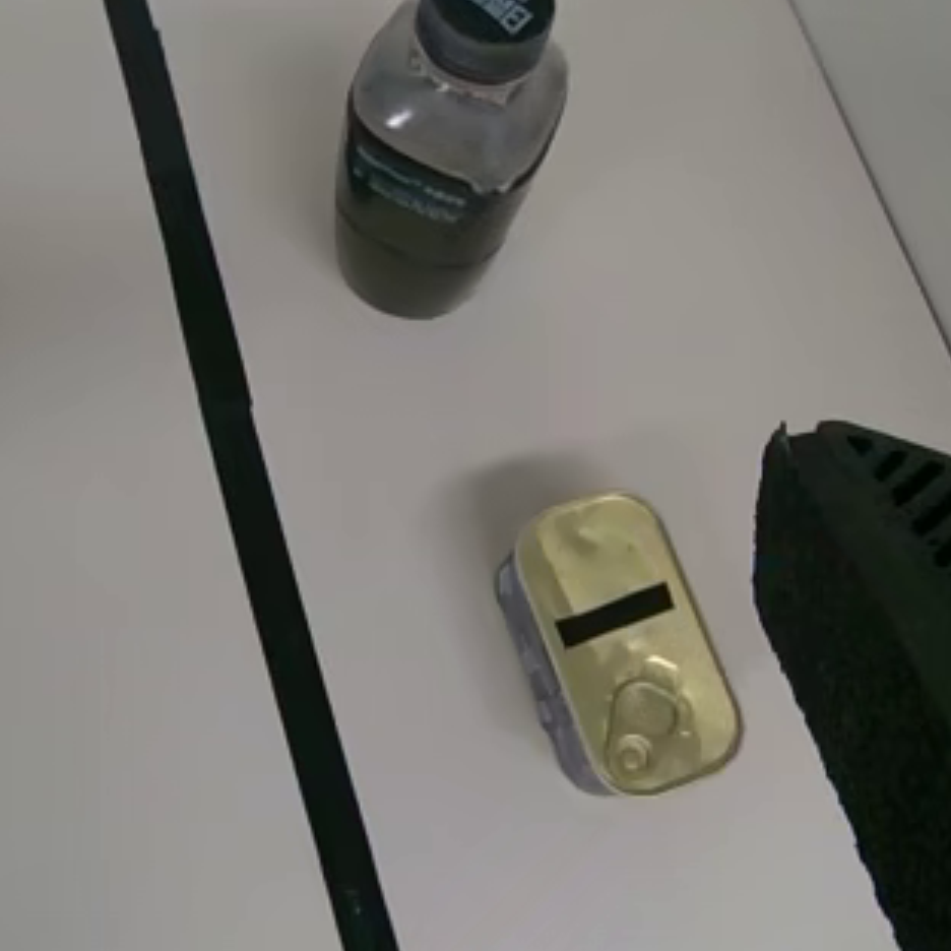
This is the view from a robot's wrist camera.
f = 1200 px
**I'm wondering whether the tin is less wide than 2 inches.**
no

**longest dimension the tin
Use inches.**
3.9 inches or so.

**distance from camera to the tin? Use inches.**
It's roughly 16.0 inches from the lens.

